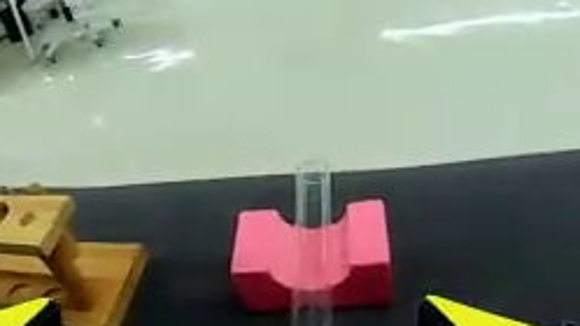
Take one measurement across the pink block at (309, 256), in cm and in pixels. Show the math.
True size ≈ 7.8 cm
Endpoints: (233, 260), (391, 252)
Apparent size = √((391 - 233)² + (260 - 252)²) = 158 px
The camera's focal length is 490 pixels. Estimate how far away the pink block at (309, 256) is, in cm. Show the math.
Distance from the camera = focal length · true size / apparent size = 490 · 7.8 / 158 = 24.2 cm
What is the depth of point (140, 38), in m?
2.985
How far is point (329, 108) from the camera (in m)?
1.918
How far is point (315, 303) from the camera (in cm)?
24.5
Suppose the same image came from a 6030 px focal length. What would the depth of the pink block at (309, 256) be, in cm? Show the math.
Distance from the camera = focal length · true size / apparent size = 6030 · 7.8 / 158 = 297.7 cm
